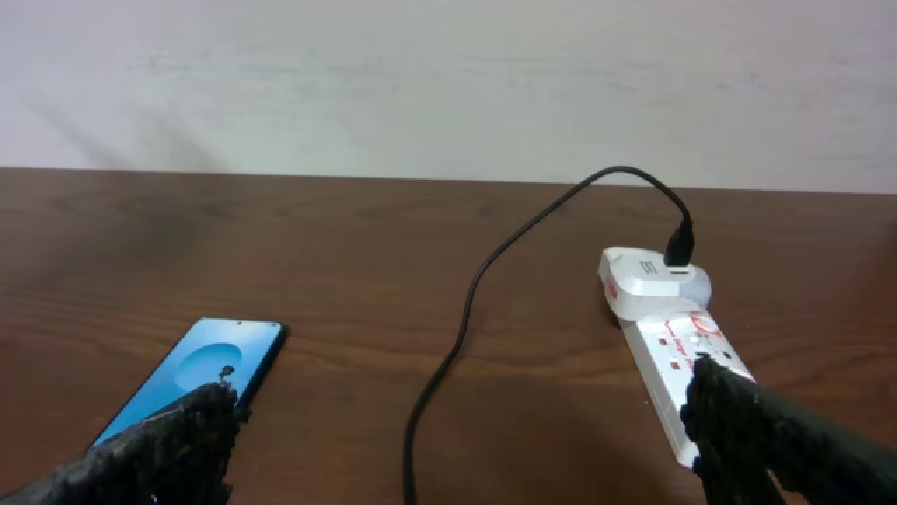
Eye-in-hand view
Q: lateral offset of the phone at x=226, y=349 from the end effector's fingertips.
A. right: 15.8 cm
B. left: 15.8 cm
B
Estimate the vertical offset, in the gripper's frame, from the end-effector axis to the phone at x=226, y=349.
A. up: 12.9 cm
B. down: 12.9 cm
B
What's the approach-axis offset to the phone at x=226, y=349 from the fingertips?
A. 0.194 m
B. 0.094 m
A
